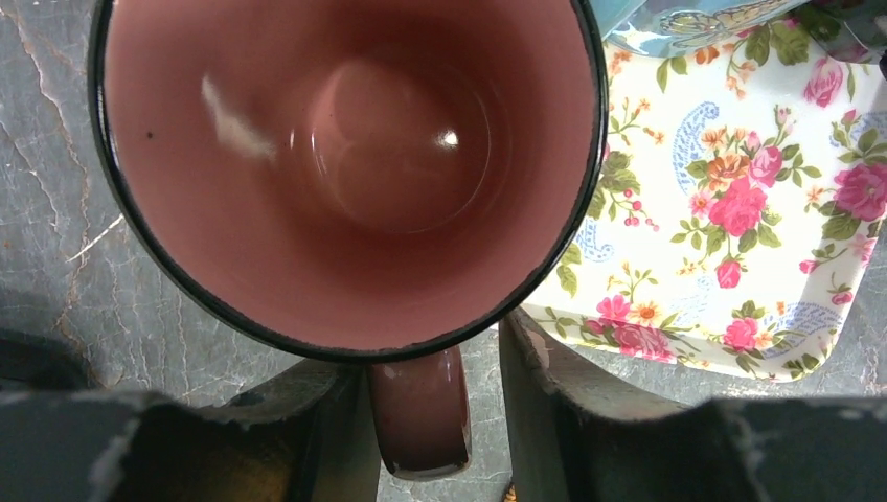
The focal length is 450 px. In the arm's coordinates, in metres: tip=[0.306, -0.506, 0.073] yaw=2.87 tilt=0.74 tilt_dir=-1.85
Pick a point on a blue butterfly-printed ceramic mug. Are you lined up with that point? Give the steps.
Blue butterfly-printed ceramic mug: at (660, 28)
Where the gripper would land if lowered straight down: (444, 308)
Offset right in the picture ≈ 0.076 m
Offset up in the picture ≈ 0.094 m
Picture right, in the arm's axes = (cos(yaw), sin(yaw)) = (cos(2.87), sin(2.87)) = (-0.963, 0.268)
Picture up, in the arm's axes = (-sin(yaw), cos(yaw)) = (-0.268, -0.963)
Move = offset right × picture right + offset up × picture up = 0.076 × (-0.963, 0.268) + 0.094 × (-0.268, -0.963) = (-0.098, -0.070) m
Goal = tip + move = (0.306, -0.506) + (-0.098, -0.070) = (0.208, -0.576) m
Length of the move = √((-0.098)² + (-0.070)²) = 0.120 m
Lined up (within 0.02 m)? 0.120 ≥ 0.02, so no
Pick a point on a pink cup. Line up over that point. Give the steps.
Pink cup: at (353, 143)
Where the gripper would land if lowered straight down: (444, 308)
Offset right in the picture ≈ -0.022 m
Offset up in the picture ≈ 0.051 m
Picture right, in the arm's axes = (cos(yaw), sin(yaw)) = (cos(2.87), sin(2.87)) = (-0.963, 0.268)
Picture up, in the arm's axes = (-sin(yaw), cos(yaw)) = (-0.268, -0.963)
Move = offset right × picture right + offset up × picture up = -0.022 × (-0.963, 0.268) + 0.051 × (-0.268, -0.963) = (0.008, -0.055) m
Goal = tip + move = (0.306, -0.506) + (0.008, -0.055) = (0.314, -0.561) m
Length of the move = √(0.008² + (-0.055)²) = 0.056 m
Lined up already (within 0.02 m)? 0.056 ≥ 0.02, so no
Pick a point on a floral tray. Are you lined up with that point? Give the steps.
Floral tray: at (703, 279)
Where the gripper would land if lowered straight down: (444, 308)
Offset right in the picture ≈ 0.120 m
Offset up in the picture ≈ -0.003 m
Picture right, in the arm's axes = (cos(yaw), sin(yaw)) = (cos(2.87), sin(2.87)) = (-0.963, 0.268)
Picture up, in the arm's axes = (-sin(yaw), cos(yaw)) = (-0.268, -0.963)
Move = offset right × picture right + offset up × picture up = 0.120 × (-0.963, 0.268) + (-0.003) × (-0.268, -0.963) = (-0.115, 0.035) m
Goal = tip + move = (0.306, -0.506) + (-0.115, 0.035) = (0.191, -0.471) m
Length of the move = √((-0.115)² + 0.035²) = 0.120 m
Lined up (within 0.02 m)? 0.120 ≥ 0.02, so no
